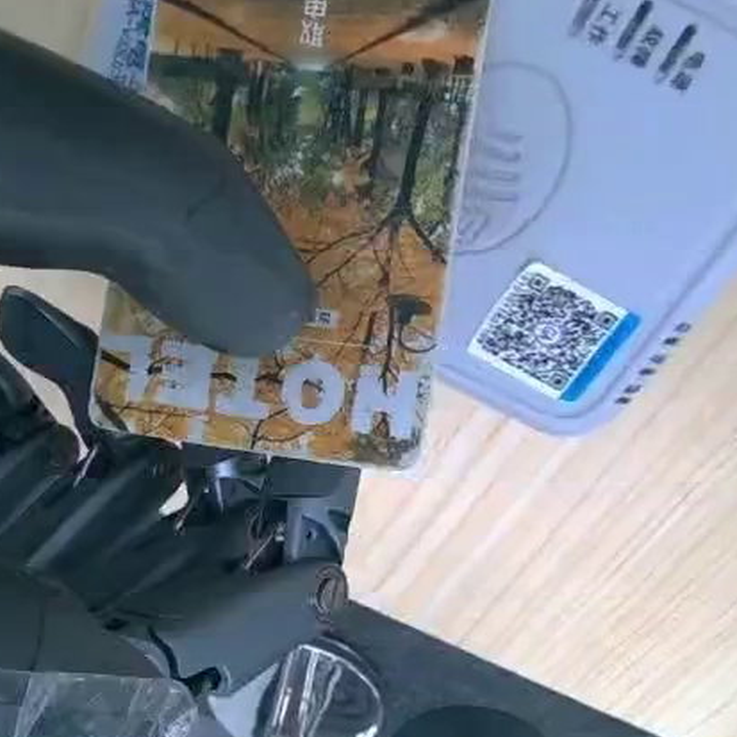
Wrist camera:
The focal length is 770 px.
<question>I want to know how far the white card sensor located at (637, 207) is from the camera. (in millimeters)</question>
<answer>Approximately 135 mm.</answer>
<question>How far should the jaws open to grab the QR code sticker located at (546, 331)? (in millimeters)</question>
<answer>Approximately 25 mm.</answer>
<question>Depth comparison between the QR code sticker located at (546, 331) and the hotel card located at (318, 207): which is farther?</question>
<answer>The QR code sticker.</answer>
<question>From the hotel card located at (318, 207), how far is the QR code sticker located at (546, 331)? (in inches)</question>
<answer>Approximately 2.2 in.</answer>
